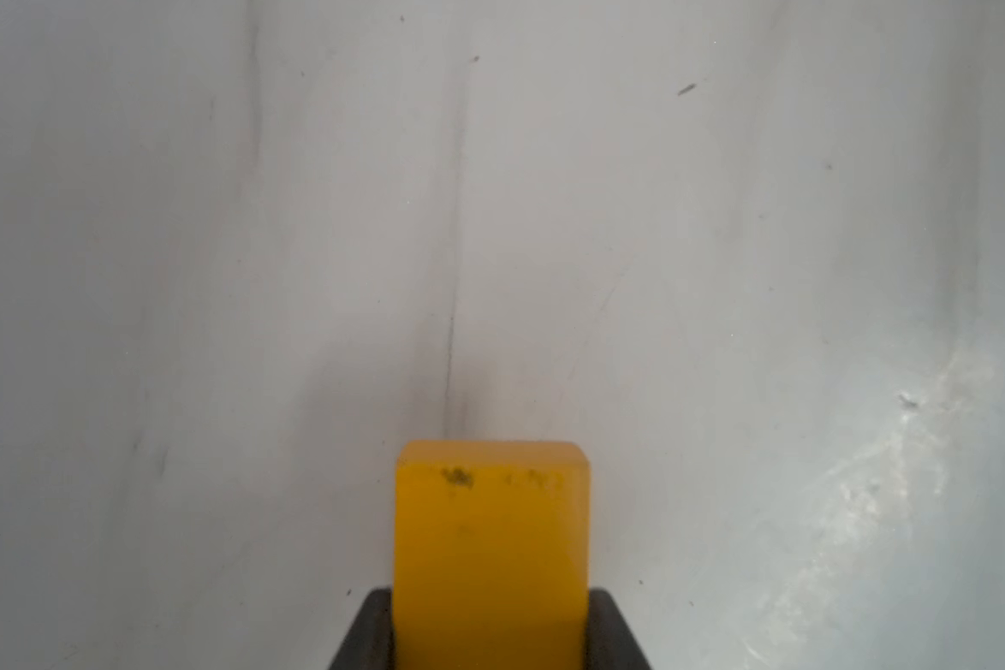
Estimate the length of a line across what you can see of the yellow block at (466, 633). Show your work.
Actual size: about 2.6 cm
Opposite edges: (396, 632), (584, 636)
Size in pixels = sqrt((584 - 396)^2 + (636 - 632)^2) = 188 px
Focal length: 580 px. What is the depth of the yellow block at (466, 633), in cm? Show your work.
Distance from the camera = focal length * actual size / size in pixels = 580 * 2.6 / 188 = 8.0 cm
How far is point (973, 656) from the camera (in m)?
0.116
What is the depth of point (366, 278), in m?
0.129
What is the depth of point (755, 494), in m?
0.121
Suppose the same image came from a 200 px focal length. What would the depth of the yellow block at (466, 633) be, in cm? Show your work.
Distance from the camera = focal length * actual size / size in pixels = 200 * 2.6 / 188 = 2.8 cm
